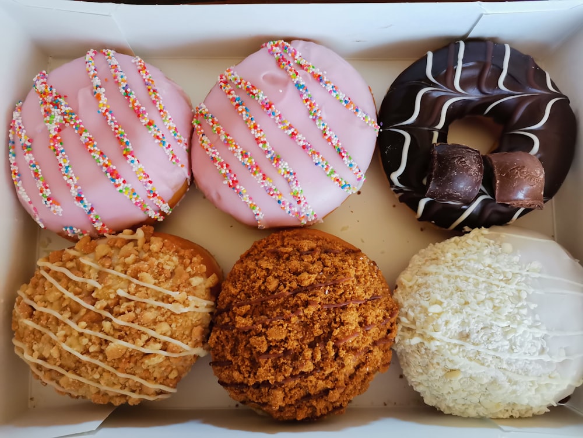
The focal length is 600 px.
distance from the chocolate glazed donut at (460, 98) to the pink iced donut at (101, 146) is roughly 16.8 centimetres
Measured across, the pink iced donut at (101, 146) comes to 8.7 centimetres.
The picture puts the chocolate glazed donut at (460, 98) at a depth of 28.6 centimetres.
